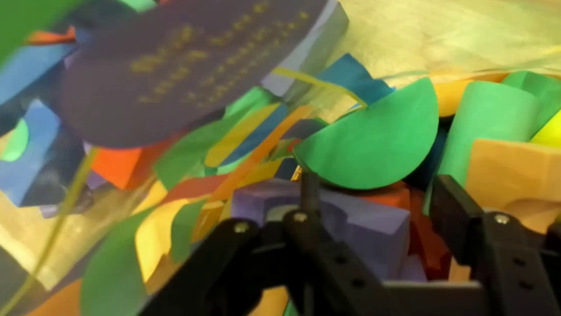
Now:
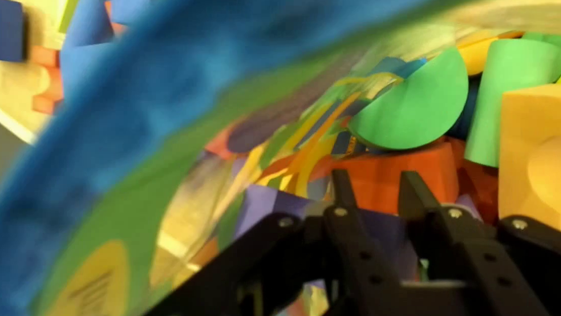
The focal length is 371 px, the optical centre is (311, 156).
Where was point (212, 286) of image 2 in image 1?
on the gripper
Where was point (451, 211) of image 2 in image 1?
on the gripper
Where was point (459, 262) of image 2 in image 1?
on the gripper
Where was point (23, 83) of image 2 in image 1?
out of view
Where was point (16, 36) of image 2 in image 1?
out of view
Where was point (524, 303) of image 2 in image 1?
on the gripper
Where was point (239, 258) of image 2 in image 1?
on the gripper
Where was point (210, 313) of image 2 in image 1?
on the gripper
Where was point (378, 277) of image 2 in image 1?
on the gripper
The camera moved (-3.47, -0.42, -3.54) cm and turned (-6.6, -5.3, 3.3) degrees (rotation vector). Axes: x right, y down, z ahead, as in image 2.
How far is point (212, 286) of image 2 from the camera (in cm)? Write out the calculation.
Match in image 1: it moves with the camera, so can't triangulate
Estimated depth ≈ 9.0 cm
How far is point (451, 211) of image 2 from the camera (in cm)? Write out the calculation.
Match in image 1: it moves with the camera, so can't triangulate
Estimated depth ≈ 12.8 cm
